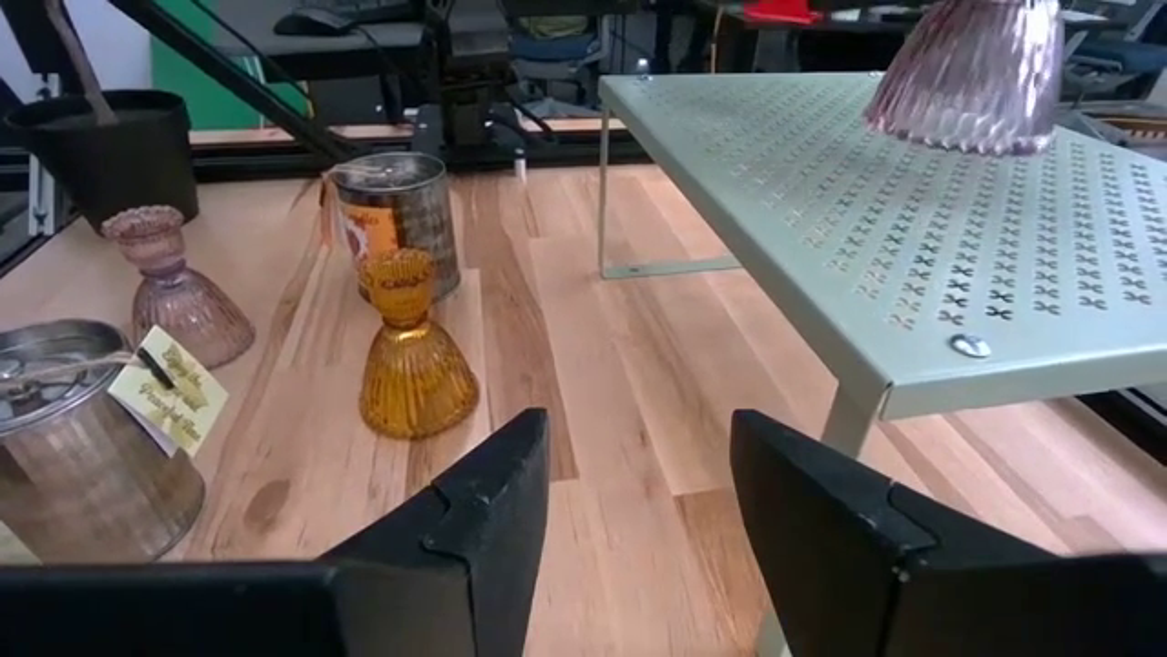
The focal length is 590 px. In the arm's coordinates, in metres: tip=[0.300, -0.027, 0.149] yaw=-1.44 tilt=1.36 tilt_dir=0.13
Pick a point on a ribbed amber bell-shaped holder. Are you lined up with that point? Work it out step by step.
Ribbed amber bell-shaped holder: pixel (420, 393)
Where the gripper would land if lowered straight down: below the picture
Error right in the picture ≈ -0.108 m
Error up in the picture ≈ 0.176 m
Picture right, in the arm's axes = (cos(yaw), sin(yaw)) = (cos(-1.44), sin(-1.44)) = (0.130, -0.991)
Picture up, in the arm's axes = (-sin(yaw), cos(yaw)) = (0.991, 0.130)
Move = error right × picture right + error up × picture up = -0.108 × (0.130, -0.991) + 0.176 × (0.991, 0.130) = (0.160, 0.130) m
New position = tip + move = (0.300, -0.027) + (0.160, 0.130) = (0.460, 0.103) m
Length of the move = √(0.160² + 0.130²) = 0.206 m
Lined up (within 0.02 m)? 0.206 ≥ 0.02, so no
